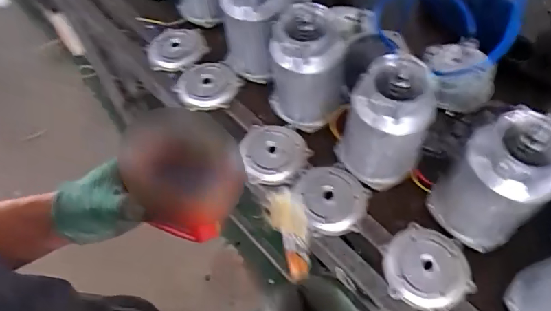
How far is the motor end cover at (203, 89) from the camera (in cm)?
90.0
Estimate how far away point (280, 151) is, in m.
0.776
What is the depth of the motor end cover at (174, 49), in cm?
96.4
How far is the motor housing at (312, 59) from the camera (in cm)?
76.5
